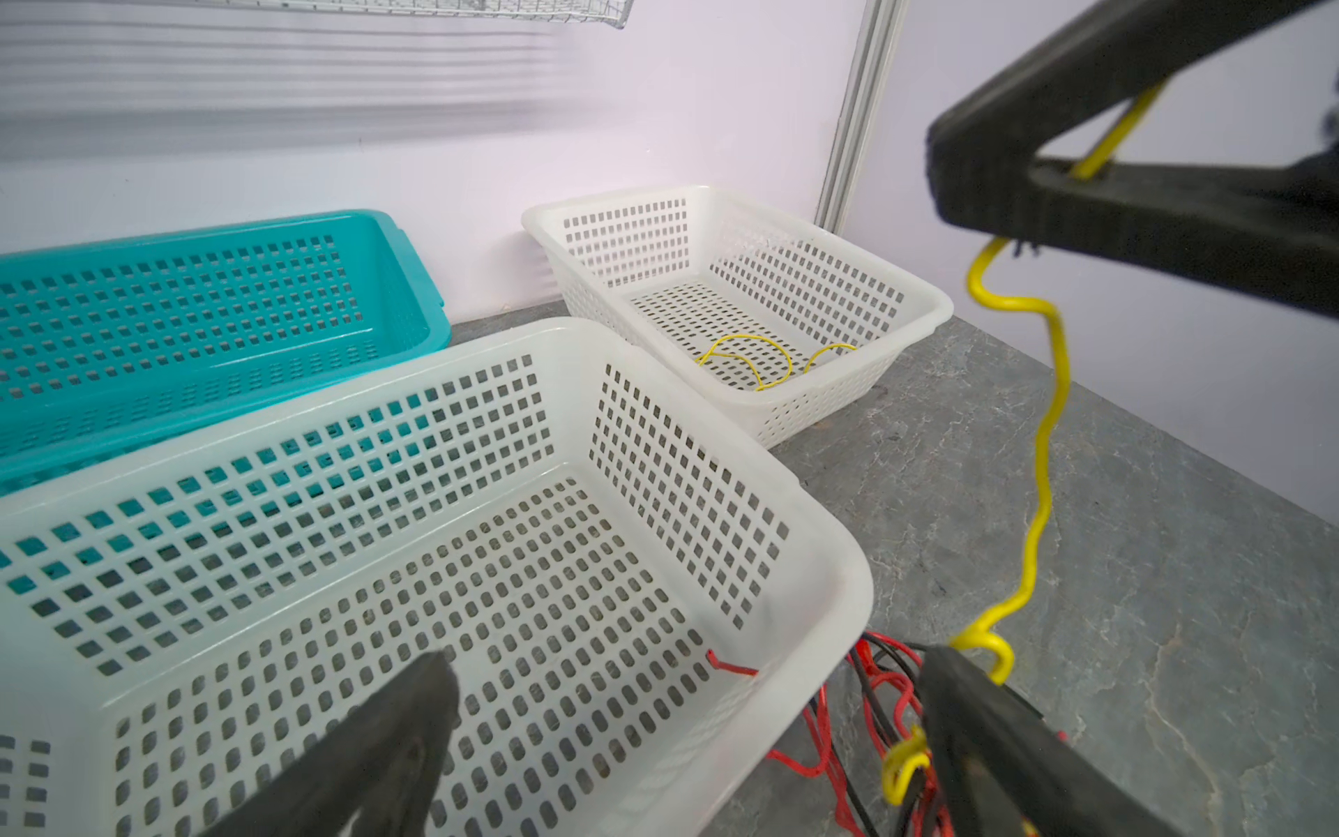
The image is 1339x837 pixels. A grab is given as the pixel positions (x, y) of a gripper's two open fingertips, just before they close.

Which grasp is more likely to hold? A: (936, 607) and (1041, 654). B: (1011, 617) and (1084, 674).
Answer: A

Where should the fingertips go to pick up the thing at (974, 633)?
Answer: [[975, 596], [1029, 629]]

